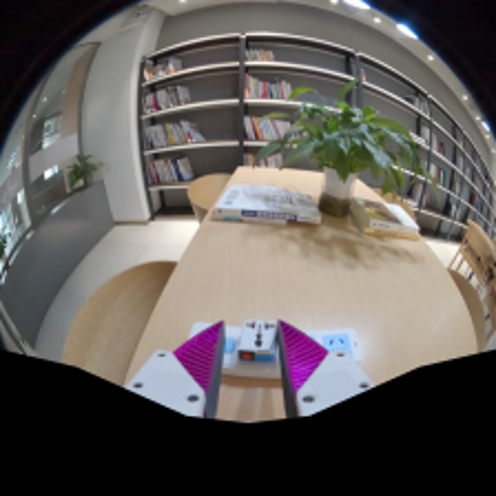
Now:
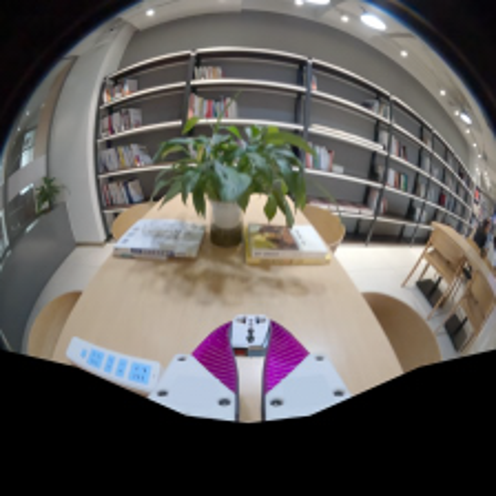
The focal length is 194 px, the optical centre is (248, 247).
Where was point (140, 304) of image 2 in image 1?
[281, 269]
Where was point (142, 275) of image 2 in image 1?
[266, 239]
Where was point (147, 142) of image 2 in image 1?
[197, 120]
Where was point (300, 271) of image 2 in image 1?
[404, 243]
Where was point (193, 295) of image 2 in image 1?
[336, 259]
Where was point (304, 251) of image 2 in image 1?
[405, 226]
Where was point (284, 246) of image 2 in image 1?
[391, 220]
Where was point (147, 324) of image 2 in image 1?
[301, 291]
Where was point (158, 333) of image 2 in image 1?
[319, 299]
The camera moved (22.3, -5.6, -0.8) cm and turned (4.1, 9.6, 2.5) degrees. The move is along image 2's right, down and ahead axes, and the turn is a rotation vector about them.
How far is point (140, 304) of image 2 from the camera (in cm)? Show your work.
In image 1: (281, 269)
Lens distortion: too large to triangulate
Depth ~ 33.9 cm
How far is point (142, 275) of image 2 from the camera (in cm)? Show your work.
In image 1: (266, 239)
Lens distortion: too large to triangulate
Depth ~ 41.3 cm
